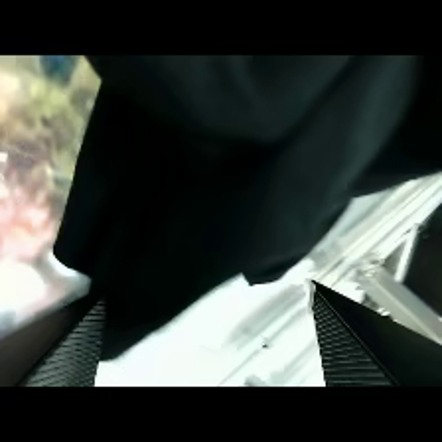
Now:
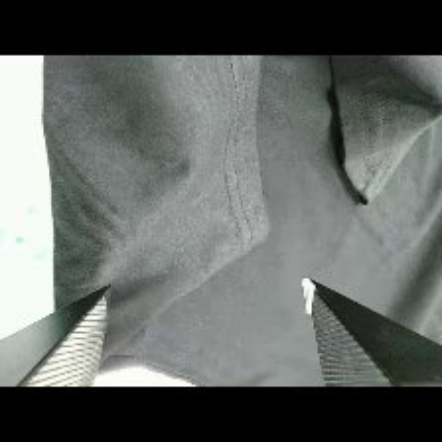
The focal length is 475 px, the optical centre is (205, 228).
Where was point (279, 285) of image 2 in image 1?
out of view
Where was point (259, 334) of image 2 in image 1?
out of view
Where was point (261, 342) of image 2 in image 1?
out of view
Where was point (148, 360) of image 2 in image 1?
out of view
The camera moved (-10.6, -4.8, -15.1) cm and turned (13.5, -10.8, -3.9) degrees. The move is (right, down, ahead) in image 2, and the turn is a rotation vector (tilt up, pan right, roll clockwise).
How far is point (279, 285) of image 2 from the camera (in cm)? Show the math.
Same point in image 1: out of view, so can't triangulate
Depth by eye ~ 28.3 cm
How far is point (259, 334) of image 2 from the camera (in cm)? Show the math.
Same point in image 1: out of view, so can't triangulate
Depth by eye ~ 28.8 cm
